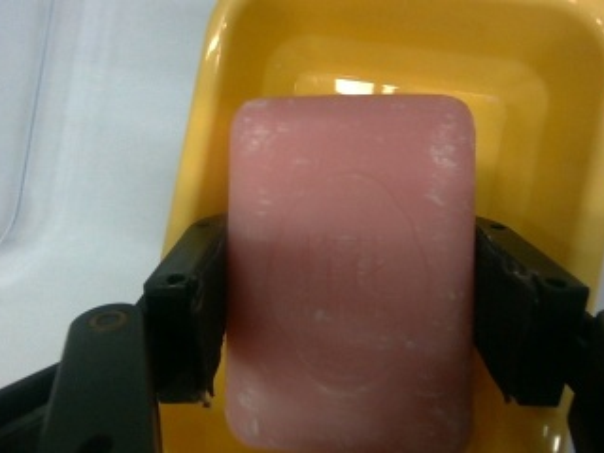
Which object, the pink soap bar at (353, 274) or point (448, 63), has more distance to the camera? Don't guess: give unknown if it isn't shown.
Point (448, 63)
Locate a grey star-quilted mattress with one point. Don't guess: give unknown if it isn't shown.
unknown
